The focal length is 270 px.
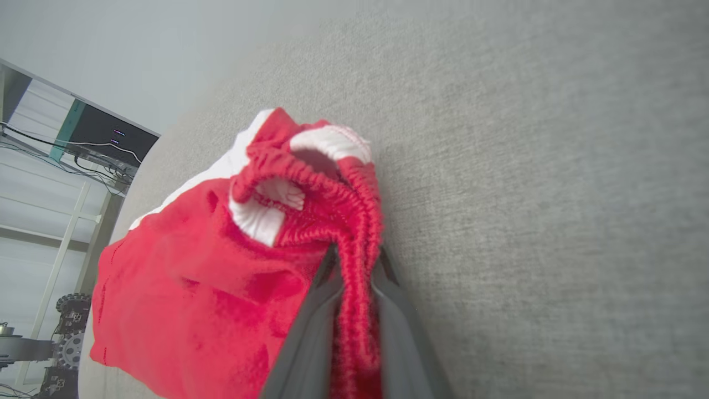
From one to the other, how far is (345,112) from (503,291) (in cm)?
11.6

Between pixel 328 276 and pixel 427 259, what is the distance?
0.119 feet

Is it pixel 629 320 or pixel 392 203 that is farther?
pixel 392 203

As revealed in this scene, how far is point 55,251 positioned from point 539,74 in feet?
8.518

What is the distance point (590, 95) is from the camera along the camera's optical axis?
79 mm

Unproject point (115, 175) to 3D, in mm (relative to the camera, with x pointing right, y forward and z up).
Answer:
(-1209, 1352, 243)

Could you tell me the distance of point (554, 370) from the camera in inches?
2.78

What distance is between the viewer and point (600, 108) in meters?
0.076

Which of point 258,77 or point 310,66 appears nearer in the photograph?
point 310,66

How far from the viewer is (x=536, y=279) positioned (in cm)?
7.7

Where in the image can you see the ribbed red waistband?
(355, 221)

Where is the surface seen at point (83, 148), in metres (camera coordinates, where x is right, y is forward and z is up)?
(-1.217, 1.182, 0.338)

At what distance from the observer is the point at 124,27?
0.571 metres

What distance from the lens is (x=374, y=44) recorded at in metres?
0.152

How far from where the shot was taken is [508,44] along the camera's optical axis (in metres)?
0.099

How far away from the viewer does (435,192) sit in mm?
101

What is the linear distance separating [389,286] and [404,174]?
2.04 inches

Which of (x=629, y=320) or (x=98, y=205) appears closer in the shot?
(x=629, y=320)
